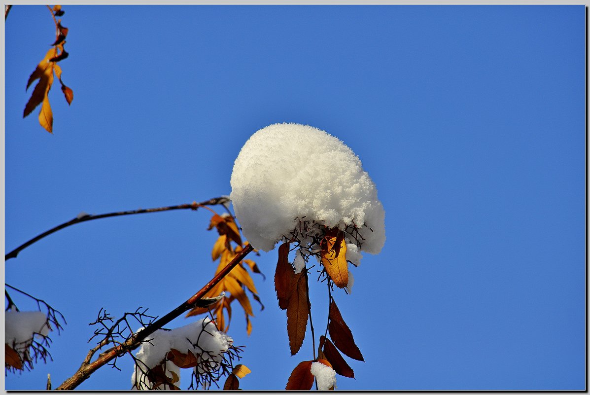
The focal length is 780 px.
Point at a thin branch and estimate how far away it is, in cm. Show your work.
Location: (119, 213)
Edges: (4, 256), (225, 197)
Span in pixels = sqrt((225 - 4)^2 + (256 - 197)^2) = 229 px
Real span ≈ 16.0 cm
Depth = focal length * real span / span in pixels = 780 * 16.0 / 229 = 54.5 cm
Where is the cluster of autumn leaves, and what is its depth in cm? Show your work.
Location: (302, 307)
Edges: (325, 229), (331, 388)
Span in pixels = sqrt((331 - 325)^2 + (388 - 229)^2) = 159 px
Real span ≈ 9.2 cm
Depth = focal length * real span / span in pixels = 780 * 9.2 / 159 = 45.1 cm
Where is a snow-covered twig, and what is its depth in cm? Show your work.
Location: (150, 329)
Edges: (57, 389), (252, 249)
Span in pixels = sqrt((252 - 57)^2 + (389 - 249)^2) = 240 px
Real span ≈ 14.8 cm
Depth = focal length * real span / span in pixels = 780 * 14.8 / 240 = 48.1 cm
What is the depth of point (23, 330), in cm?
48.0
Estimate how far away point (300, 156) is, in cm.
45.1
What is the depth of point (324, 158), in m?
0.451
